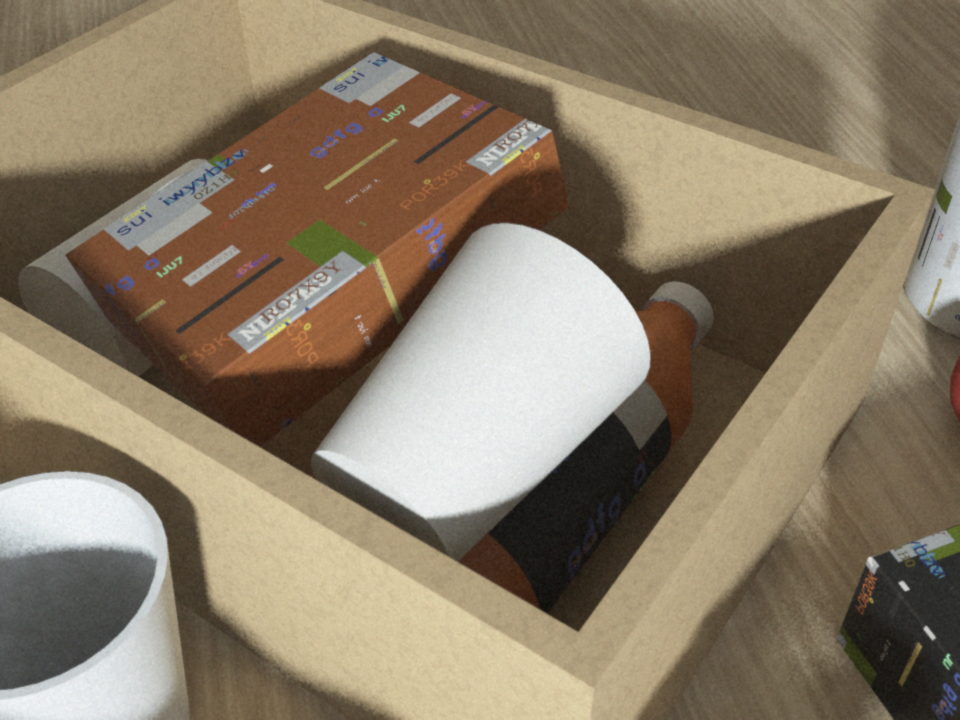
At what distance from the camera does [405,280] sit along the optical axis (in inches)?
16.19

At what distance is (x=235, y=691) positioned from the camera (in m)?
0.410

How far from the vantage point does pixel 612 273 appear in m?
0.543

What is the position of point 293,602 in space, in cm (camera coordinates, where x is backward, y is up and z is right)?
(-36.5, -8.1, -6.2)

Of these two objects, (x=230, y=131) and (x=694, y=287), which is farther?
(x=230, y=131)

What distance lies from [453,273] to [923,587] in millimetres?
193

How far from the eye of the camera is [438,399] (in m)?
0.333

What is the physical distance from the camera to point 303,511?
0.319 meters

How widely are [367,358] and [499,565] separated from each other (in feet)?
0.317

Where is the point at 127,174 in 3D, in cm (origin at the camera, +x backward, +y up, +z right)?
(-57.2, 9.7, -18.4)

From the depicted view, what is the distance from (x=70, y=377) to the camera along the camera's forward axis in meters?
0.363

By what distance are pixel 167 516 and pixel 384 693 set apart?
0.325ft

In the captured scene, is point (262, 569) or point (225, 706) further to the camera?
point (225, 706)

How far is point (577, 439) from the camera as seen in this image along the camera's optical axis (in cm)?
36.3

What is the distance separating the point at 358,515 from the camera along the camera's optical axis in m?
0.318

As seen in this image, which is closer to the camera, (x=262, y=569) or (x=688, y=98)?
(x=262, y=569)

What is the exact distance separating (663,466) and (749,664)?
98 mm

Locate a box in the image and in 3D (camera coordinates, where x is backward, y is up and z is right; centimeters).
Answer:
(315, 239), at (-41.3, 4.5, -6.2)
